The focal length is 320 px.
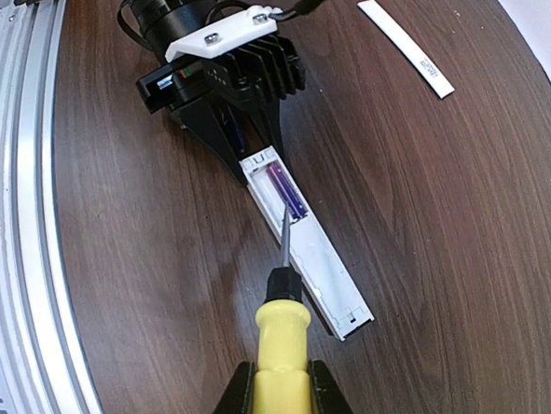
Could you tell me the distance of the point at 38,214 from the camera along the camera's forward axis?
0.214m

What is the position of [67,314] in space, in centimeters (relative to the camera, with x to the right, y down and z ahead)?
(-16.3, 8.4, 20.1)

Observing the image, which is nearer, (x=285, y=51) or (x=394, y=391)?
(x=285, y=51)

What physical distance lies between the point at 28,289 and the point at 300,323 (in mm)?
235

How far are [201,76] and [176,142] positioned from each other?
7.9 centimetres

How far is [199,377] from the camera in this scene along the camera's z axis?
20.7 cm

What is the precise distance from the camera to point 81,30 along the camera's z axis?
10.21 inches

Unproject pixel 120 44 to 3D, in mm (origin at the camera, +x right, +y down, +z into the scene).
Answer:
(-154, -162, 261)

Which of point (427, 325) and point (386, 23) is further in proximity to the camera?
point (386, 23)

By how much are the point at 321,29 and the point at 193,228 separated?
0.242m

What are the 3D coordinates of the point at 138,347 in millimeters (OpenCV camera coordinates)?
(-102, 105, 205)

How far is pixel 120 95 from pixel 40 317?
20.2cm

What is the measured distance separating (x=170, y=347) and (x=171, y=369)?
0.018m

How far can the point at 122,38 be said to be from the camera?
0.262 m

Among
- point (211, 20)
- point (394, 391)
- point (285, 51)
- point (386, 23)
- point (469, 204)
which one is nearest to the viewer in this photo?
point (285, 51)

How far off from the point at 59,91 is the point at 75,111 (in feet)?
0.116

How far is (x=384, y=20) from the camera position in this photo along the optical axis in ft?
1.031

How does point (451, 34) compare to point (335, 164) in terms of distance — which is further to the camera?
point (451, 34)

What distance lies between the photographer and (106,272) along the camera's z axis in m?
0.214

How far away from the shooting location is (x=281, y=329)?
0.092 m

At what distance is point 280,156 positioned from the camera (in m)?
0.235

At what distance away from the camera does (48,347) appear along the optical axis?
191 mm

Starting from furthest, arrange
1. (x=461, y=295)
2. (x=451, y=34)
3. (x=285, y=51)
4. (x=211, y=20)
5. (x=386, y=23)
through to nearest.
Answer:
(x=451, y=34) > (x=386, y=23) > (x=461, y=295) > (x=211, y=20) > (x=285, y=51)
